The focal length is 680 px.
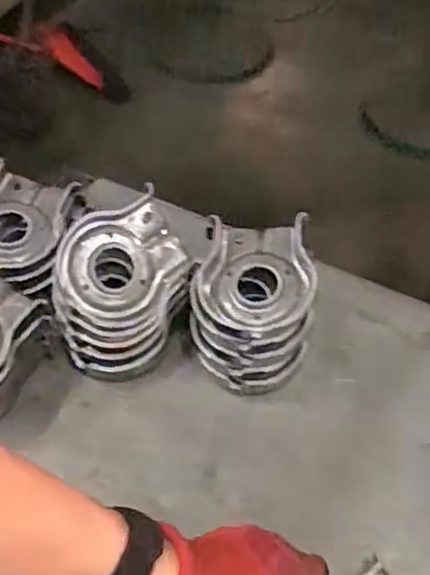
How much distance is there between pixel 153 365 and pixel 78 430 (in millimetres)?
91

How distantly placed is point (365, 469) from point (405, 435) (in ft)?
0.171

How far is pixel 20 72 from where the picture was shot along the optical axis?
2.265 metres

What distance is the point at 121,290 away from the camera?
2.104ft

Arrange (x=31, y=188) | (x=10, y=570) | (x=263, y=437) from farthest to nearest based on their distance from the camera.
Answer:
(x=31, y=188) > (x=263, y=437) > (x=10, y=570)

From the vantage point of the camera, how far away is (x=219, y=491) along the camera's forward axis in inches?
22.31

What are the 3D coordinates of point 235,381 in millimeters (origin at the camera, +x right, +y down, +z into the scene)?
(19, 86, 621)

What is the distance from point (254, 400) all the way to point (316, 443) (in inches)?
2.78

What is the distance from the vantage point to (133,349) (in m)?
0.642

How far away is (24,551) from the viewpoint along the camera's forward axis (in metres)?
0.347

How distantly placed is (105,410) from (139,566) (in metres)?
0.261

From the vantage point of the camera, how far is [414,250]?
1.902 meters

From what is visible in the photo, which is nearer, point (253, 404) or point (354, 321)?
point (253, 404)

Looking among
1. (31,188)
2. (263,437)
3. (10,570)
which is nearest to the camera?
(10,570)

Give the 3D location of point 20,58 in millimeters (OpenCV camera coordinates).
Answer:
(-623, -735, 2233)

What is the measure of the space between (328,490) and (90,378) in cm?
24.6

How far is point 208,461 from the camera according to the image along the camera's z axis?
0.586 metres

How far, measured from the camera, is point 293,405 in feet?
2.044

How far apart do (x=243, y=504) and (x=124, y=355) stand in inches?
7.04

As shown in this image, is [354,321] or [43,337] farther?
[354,321]

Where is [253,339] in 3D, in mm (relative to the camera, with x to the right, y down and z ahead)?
(33, 45, 588)

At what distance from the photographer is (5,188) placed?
742 mm

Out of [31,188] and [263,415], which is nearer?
[263,415]
